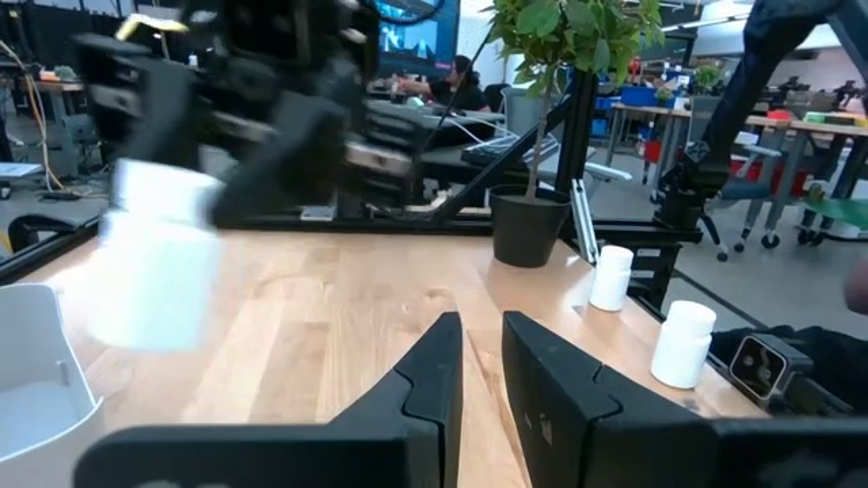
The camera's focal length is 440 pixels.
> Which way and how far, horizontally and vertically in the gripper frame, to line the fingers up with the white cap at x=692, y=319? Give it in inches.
Right by 8.2 inches, down by 5.1 inches.
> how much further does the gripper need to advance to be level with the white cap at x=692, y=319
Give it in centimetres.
About 23.8 centimetres.
